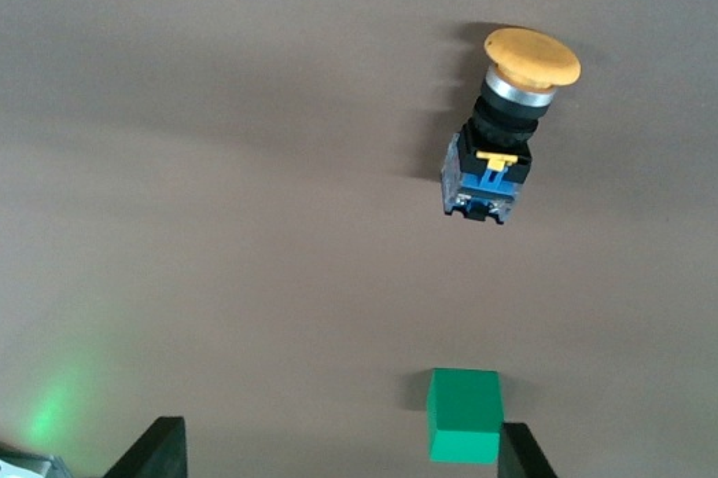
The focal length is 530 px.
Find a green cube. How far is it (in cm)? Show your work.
Position in the image: (464, 404)
Endpoints: (465, 370), (465, 462)
Size in the image = 462 − 370 = 92 px
Real size ≈ 6.6 cm
Distance from the camera = focal length × real size ÷ size in the image = 530 × 6.6 ÷ 92 = 38.0 cm
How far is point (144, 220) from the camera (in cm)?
30.3
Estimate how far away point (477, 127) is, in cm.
22.6
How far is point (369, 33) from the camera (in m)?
0.223
